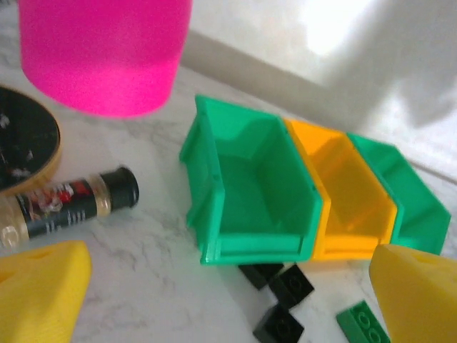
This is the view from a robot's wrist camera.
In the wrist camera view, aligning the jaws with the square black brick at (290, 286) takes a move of 6 cm to the right and 16 cm down.
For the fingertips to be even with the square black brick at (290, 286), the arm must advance 11 cm.
